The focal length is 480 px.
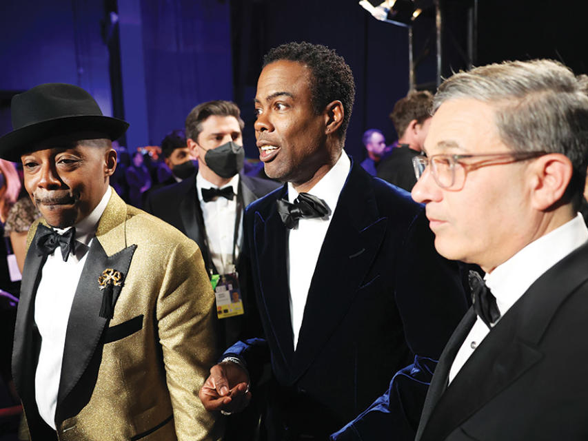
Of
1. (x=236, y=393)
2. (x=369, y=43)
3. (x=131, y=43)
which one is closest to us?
(x=236, y=393)

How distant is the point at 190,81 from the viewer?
12.2m

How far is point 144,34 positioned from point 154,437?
39.8 feet

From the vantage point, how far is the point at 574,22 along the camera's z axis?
14.1 feet

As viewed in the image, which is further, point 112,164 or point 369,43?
point 369,43

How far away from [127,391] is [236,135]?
2030mm

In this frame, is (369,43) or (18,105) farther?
(369,43)

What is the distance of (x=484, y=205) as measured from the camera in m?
0.89

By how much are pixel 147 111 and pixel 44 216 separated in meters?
11.5

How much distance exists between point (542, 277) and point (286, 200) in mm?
986

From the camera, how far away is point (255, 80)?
11.9m

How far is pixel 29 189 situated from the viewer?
1512 millimetres

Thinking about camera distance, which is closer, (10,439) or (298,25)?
(10,439)

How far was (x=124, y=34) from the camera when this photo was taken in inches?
460

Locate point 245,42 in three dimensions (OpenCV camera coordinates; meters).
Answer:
(-1.17, -4.33, 11.59)

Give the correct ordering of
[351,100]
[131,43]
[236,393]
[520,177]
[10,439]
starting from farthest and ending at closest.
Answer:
1. [131,43]
2. [10,439]
3. [351,100]
4. [236,393]
5. [520,177]

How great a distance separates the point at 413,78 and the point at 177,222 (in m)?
4.34

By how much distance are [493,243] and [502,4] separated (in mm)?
4833

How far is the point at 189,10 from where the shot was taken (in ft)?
38.7

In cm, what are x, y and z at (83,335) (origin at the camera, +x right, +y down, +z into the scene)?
(-65, 36, 146)

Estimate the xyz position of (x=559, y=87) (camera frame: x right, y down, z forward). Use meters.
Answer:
(0.47, -0.24, 0.87)

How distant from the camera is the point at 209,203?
3078 millimetres

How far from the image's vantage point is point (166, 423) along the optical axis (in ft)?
5.17
